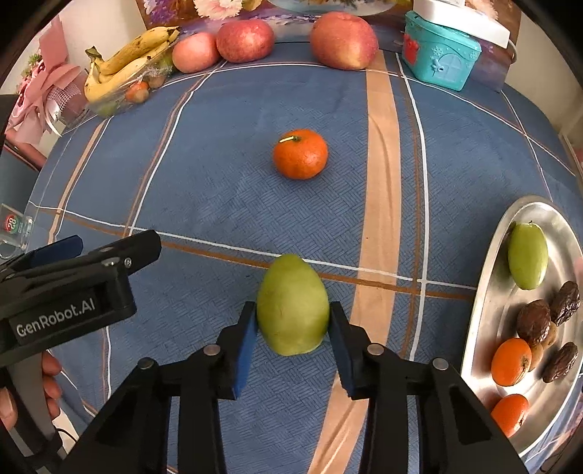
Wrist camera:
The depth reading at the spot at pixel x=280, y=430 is 11.4 cm.
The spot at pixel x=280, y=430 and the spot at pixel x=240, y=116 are 25.7 cm apart.
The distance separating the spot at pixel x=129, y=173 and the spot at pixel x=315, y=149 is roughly 20.2 cm.
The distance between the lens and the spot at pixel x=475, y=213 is 12.8 cm.
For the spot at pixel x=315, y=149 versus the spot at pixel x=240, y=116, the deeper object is the spot at pixel x=240, y=116.
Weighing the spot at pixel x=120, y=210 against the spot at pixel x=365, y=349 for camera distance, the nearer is the spot at pixel x=365, y=349.
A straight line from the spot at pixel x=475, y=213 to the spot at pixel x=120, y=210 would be 32.0 cm long.
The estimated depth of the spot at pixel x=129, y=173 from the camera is 19.0 cm.
